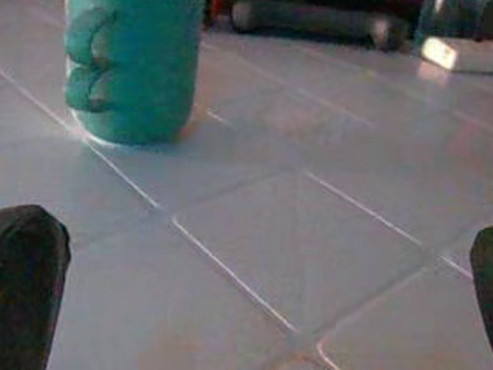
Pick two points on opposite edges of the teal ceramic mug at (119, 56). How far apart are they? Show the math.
Real size ≈ 7.4 cm
Edges: (66, 51), (196, 65)
Size in pixels = √((196 - 66)² + (65 - 51)²) = 131 px
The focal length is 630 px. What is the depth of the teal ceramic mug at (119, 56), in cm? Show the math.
Depth = focal length × real size / size in pixels = 630 × 7.4 / 131 = 35.6 cm
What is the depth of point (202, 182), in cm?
34.7
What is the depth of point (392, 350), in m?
0.242
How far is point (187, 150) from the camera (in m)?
0.383
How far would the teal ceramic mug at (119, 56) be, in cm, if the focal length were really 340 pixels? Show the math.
Depth = focal length × real size / size in pixels = 340 × 7.4 / 131 = 19.2 cm
